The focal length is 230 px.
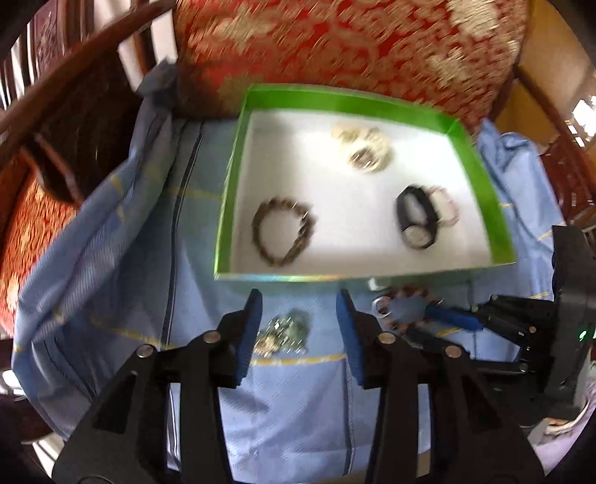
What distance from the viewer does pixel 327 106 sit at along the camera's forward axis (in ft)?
0.761

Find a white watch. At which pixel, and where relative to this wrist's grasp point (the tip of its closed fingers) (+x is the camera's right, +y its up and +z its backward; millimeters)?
(363,147), offset (71, 130, -95)

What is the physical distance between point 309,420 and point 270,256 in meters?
0.155

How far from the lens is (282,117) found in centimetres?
24.7

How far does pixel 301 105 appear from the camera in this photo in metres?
0.231

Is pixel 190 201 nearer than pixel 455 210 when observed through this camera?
Yes

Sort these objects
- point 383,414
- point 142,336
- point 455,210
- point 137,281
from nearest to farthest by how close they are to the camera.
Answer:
point 383,414 < point 142,336 < point 137,281 < point 455,210

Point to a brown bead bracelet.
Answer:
(284, 235)

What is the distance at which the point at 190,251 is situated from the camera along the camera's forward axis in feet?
0.652

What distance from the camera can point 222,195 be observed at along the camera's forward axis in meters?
0.226

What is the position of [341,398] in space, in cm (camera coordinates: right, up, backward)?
(3.8, -14.2, -16.1)

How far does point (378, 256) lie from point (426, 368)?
0.164m

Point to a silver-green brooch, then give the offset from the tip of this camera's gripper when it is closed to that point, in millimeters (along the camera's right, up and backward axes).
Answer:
(284, 333), offset (-10, -45, -46)

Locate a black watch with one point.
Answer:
(415, 220)

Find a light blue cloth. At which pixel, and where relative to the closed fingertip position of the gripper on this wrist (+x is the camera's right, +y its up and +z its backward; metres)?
(291, 402), offset (-0.005, -0.105, -0.025)

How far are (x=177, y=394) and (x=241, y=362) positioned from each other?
0.145 meters

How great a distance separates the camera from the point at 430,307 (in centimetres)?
17.9

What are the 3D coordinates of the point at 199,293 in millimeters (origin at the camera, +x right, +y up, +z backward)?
(-87, -51, -186)

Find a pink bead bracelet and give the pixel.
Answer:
[449, 210]

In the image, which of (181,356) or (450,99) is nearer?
(181,356)

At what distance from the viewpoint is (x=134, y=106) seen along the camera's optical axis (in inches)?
6.85

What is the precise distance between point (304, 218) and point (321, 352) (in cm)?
12.6

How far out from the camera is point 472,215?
8.65 inches
